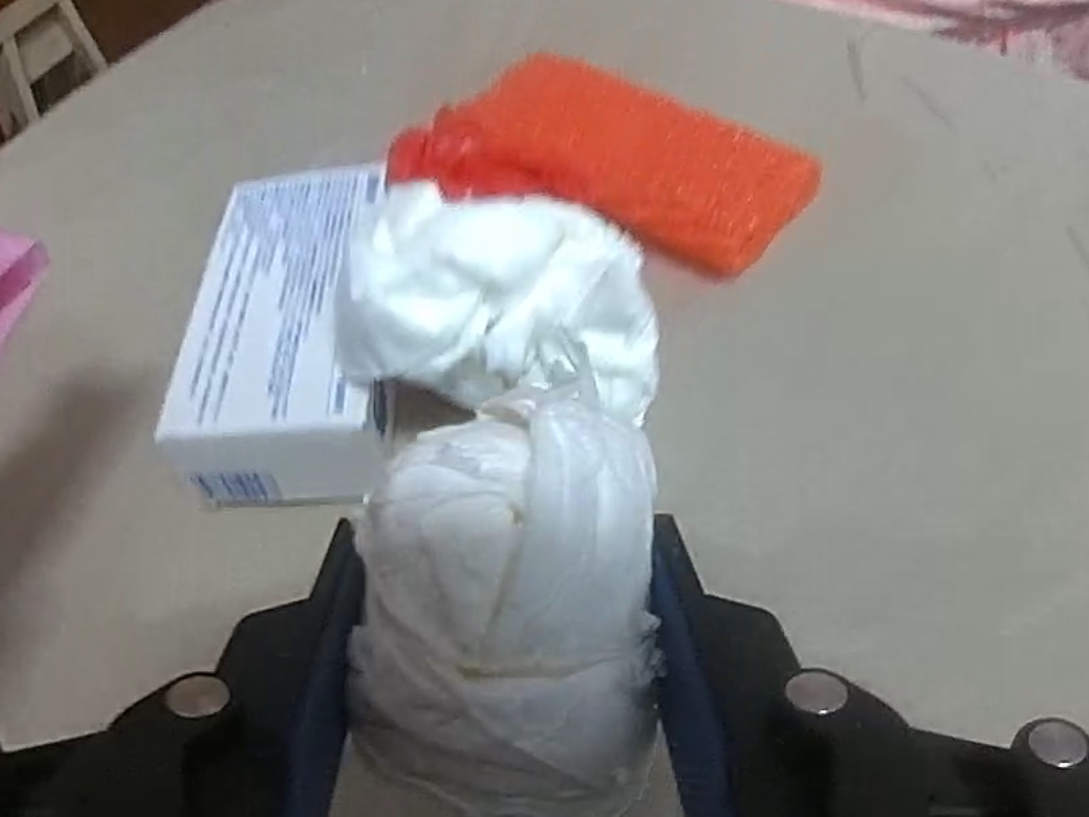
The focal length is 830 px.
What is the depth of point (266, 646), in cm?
8.7
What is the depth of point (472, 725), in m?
0.081
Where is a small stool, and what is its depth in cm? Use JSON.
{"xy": [34, 35], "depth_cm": 155.0}
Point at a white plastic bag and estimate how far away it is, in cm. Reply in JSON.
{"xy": [499, 688], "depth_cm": 8.2}
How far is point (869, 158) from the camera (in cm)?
27.4
